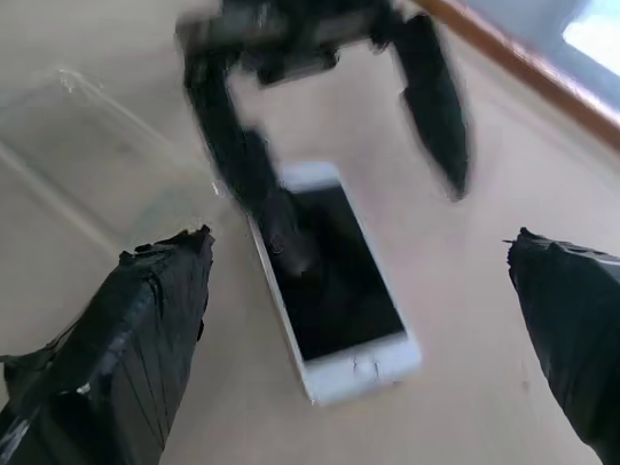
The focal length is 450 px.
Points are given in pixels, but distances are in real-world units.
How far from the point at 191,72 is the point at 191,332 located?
0.103 m

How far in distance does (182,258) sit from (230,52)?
10.1cm

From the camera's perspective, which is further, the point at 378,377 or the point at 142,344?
the point at 378,377

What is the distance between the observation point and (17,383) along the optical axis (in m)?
0.061

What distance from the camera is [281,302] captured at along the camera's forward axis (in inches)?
8.05

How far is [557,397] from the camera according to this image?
0.082 meters

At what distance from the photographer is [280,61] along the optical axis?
174 millimetres

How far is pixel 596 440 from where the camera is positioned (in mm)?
71

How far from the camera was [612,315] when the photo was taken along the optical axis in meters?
0.069

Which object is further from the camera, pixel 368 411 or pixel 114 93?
pixel 114 93

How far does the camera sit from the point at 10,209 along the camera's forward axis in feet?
0.664

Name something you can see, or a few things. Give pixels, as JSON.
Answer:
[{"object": "phone", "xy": [337, 280]}, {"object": "case", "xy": [79, 159]}]

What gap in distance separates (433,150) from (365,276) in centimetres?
6.9

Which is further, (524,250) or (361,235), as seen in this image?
(361,235)

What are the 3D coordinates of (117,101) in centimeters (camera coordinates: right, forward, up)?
(-10.6, 24.7, 7.3)

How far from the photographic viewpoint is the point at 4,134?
22.0 cm

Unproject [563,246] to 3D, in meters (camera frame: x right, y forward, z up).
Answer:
(0.049, 0.087, -0.003)

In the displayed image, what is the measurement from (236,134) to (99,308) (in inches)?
3.98
